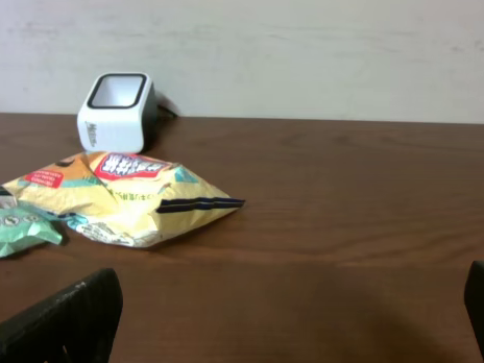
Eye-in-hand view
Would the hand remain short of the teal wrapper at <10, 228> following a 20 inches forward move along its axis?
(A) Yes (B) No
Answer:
B
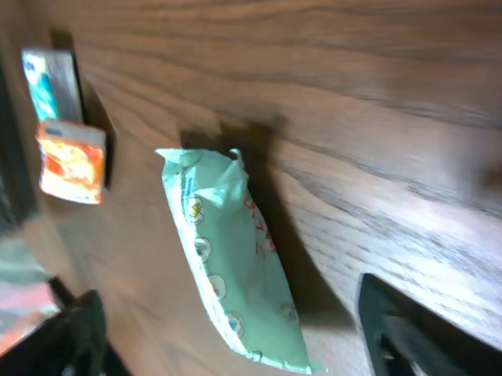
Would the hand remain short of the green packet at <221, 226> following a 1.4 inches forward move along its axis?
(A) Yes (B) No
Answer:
A
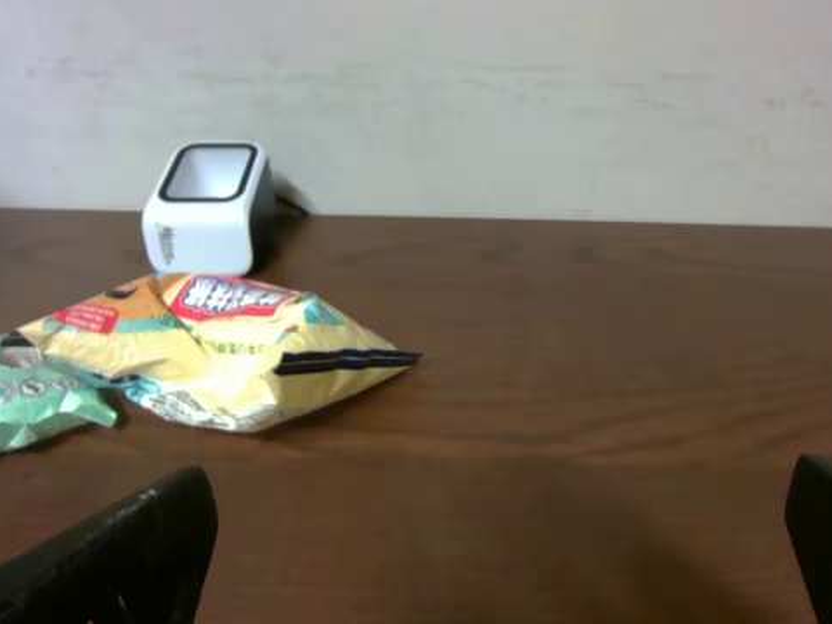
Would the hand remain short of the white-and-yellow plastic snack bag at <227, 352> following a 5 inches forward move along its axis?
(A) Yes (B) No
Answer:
A
